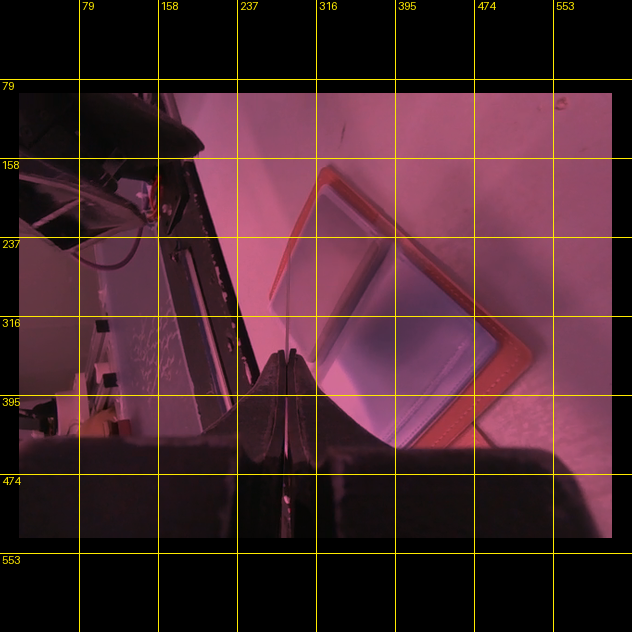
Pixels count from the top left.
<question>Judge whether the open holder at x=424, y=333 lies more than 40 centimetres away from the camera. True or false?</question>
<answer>false</answer>
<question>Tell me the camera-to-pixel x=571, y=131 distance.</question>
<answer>about 14.1 centimetres</answer>
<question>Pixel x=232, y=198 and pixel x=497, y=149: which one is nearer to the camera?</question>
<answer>pixel x=497, y=149</answer>
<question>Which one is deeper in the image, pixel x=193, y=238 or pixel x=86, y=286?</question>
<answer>pixel x=86, y=286</answer>
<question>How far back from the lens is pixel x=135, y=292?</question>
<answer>about 61.4 centimetres</answer>
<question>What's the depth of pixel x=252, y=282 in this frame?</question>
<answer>about 32.1 centimetres</answer>
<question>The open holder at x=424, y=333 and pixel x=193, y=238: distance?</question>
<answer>about 30.9 centimetres</answer>
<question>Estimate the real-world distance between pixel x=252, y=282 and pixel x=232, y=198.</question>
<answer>about 8.2 centimetres</answer>
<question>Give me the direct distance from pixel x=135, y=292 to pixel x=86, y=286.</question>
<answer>about 117.8 centimetres</answer>
